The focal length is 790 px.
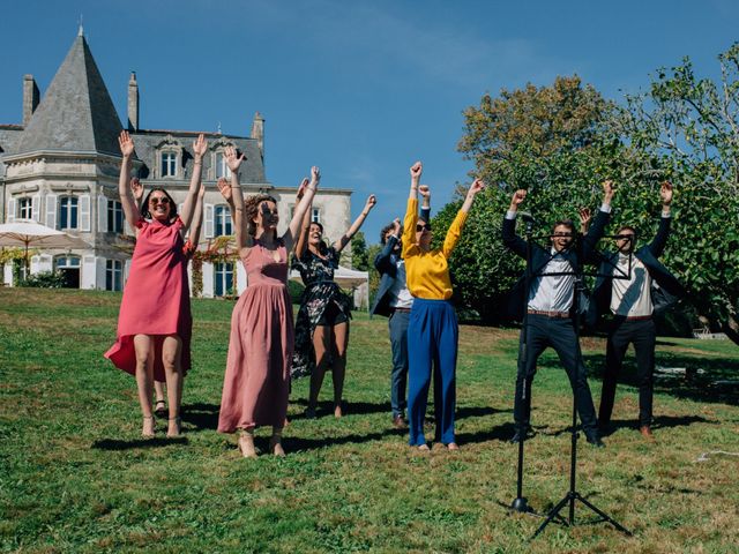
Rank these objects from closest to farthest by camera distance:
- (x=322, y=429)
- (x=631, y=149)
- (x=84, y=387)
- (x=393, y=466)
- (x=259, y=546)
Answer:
(x=259, y=546) → (x=393, y=466) → (x=322, y=429) → (x=84, y=387) → (x=631, y=149)

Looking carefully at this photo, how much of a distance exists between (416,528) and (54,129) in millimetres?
45560

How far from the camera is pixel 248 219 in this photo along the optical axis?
7.04 m

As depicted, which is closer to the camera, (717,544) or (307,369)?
(717,544)

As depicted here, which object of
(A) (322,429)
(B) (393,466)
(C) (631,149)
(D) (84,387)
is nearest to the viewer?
(B) (393,466)

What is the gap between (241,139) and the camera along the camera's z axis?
52.6m

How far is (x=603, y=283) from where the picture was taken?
879 centimetres

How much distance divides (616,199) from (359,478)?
10.3 metres

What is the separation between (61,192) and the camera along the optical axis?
44.6m

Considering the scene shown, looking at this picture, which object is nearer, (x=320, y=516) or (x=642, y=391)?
(x=320, y=516)

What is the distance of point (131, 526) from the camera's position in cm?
471

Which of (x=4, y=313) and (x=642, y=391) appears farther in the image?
(x=4, y=313)

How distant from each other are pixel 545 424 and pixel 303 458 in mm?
3509

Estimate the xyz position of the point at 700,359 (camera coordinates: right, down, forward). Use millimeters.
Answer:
(10759, 2685, 25688)

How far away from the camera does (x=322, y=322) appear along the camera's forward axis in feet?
29.8

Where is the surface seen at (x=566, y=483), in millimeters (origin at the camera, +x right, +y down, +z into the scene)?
(1503, 1574, 6031)

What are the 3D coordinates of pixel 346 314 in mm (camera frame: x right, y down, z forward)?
(-263, 438, 9227)

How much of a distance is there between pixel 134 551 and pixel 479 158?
37.7 m

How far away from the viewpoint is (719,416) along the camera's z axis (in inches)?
423

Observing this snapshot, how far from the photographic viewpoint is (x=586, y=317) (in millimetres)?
8625

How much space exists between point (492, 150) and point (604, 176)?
82.9 feet

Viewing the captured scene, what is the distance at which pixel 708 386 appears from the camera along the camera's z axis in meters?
16.4

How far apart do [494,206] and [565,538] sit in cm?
1848
